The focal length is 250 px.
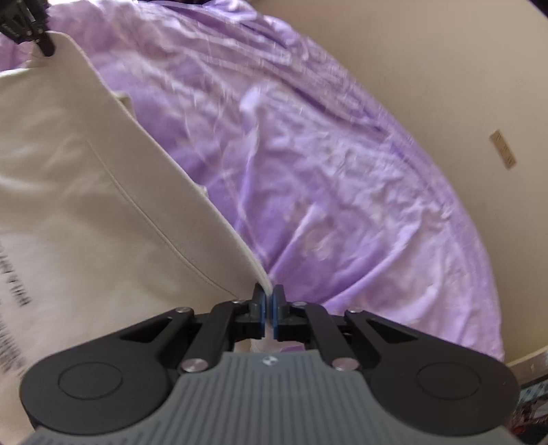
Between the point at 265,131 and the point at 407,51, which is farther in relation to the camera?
the point at 407,51

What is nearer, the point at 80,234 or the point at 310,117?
the point at 80,234

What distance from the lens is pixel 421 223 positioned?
0.510 metres

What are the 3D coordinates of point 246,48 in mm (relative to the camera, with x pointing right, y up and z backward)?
(-54, 393, -451)

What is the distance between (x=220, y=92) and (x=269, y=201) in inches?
7.30

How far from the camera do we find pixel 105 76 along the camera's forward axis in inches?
9.85

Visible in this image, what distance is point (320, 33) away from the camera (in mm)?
1291

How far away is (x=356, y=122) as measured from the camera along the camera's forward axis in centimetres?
60.8

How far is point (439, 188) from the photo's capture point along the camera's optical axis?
0.707 metres

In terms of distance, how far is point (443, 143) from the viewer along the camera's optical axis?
4.188 feet

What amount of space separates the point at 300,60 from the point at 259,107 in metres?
0.384

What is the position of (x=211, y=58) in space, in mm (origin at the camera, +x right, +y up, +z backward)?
(-105, 298, -363)

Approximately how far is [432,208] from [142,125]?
2.258 feet

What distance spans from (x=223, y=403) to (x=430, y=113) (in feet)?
5.644

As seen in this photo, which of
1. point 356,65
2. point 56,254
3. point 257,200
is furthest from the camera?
point 356,65

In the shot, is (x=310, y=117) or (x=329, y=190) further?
(x=310, y=117)

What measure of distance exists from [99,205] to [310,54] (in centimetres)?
79.0

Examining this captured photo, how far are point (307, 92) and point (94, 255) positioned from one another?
1.701 feet

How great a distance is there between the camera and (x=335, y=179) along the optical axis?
389 mm

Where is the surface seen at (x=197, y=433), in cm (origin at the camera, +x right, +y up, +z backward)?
(-1.4, -3.8, -3.5)

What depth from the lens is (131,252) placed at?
16.6 cm

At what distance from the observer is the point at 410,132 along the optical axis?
1.359 metres

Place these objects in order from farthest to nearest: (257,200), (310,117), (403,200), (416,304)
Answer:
(403,200), (310,117), (416,304), (257,200)
